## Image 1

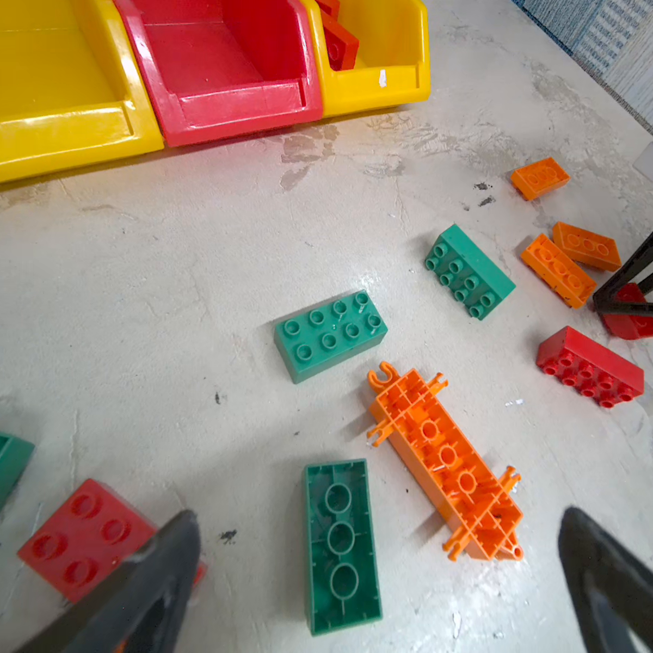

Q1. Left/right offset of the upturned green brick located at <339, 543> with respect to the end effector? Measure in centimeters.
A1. 1.7 centimeters left

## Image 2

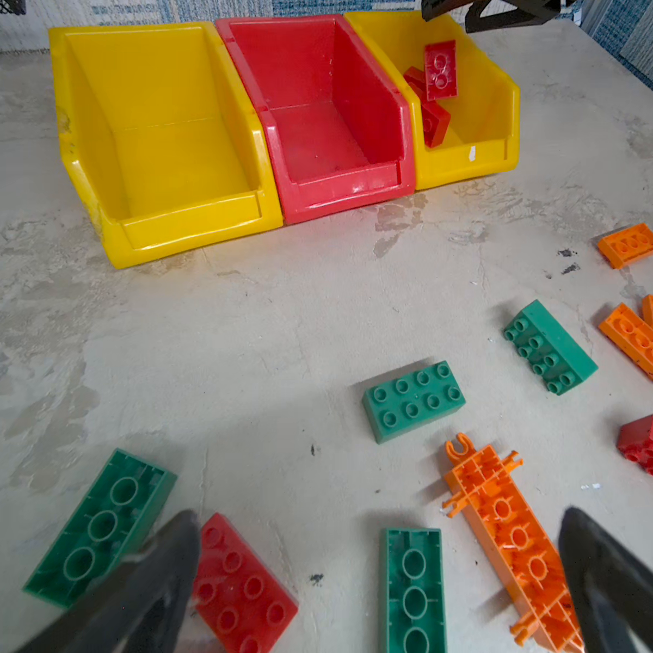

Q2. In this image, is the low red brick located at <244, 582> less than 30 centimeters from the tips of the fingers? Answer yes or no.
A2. yes

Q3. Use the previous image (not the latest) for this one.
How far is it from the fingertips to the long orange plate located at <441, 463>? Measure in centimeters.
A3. ~11.7 centimeters

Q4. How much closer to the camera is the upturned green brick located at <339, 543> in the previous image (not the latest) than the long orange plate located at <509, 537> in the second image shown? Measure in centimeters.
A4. 3.6 centimeters

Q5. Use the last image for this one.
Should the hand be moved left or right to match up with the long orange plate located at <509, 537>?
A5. right

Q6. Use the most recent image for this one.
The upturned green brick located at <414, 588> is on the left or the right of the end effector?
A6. right

